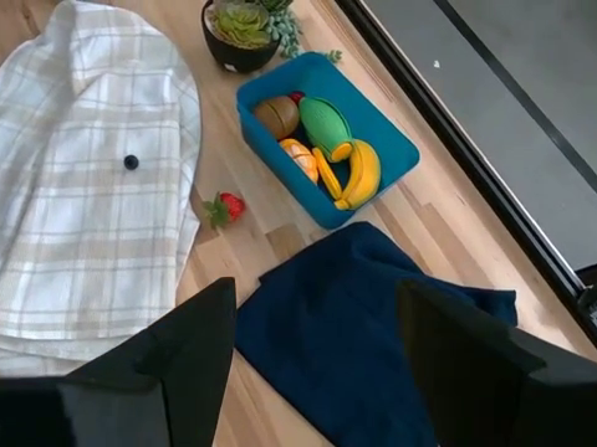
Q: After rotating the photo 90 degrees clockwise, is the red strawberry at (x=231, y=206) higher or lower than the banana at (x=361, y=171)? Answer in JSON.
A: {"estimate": "higher"}
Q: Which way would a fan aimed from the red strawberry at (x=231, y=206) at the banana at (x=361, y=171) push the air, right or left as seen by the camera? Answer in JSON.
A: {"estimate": "right"}
